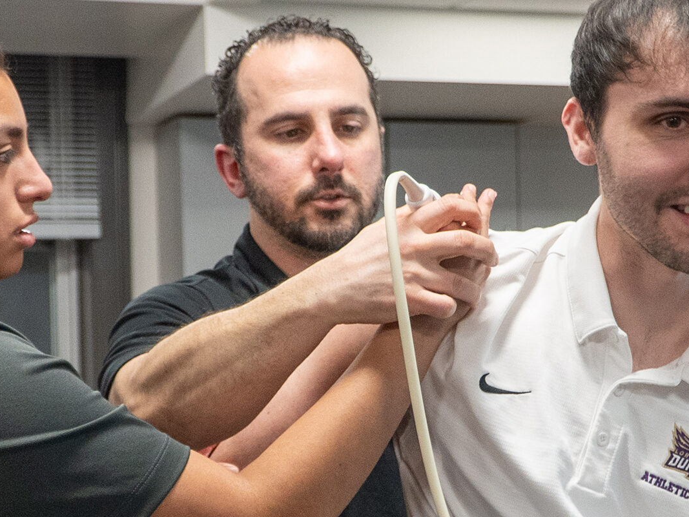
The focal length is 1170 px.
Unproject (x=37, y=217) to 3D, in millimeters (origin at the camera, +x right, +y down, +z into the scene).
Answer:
(-304, -41, 1179)

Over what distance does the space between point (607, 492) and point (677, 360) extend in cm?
16

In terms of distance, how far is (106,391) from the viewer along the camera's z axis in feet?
4.64

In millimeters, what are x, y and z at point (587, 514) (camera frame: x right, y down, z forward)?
(237, 248, 1131)

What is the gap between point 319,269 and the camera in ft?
3.62

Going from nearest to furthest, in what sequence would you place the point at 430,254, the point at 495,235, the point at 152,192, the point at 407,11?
the point at 430,254 < the point at 495,235 < the point at 407,11 < the point at 152,192

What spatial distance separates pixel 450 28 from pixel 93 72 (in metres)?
1.36

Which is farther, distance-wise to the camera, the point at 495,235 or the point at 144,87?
the point at 144,87

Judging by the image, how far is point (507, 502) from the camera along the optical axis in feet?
3.79

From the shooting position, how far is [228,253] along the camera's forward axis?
3823 millimetres

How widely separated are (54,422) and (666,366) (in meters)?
0.59

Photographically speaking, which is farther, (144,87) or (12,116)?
(144,87)

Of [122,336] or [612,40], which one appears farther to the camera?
[122,336]

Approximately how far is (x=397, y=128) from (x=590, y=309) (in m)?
2.81

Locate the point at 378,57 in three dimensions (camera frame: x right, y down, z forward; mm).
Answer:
(97, -561, 3286)

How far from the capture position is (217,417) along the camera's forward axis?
1171mm

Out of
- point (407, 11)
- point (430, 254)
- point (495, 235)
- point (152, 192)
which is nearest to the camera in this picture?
point (430, 254)

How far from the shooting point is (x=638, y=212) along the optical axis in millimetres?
1120

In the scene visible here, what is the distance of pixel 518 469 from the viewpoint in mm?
1138

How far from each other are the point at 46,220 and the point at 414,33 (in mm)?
1493

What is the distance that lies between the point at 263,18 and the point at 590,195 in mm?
1585

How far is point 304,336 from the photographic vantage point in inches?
43.1

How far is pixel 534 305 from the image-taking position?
124 centimetres
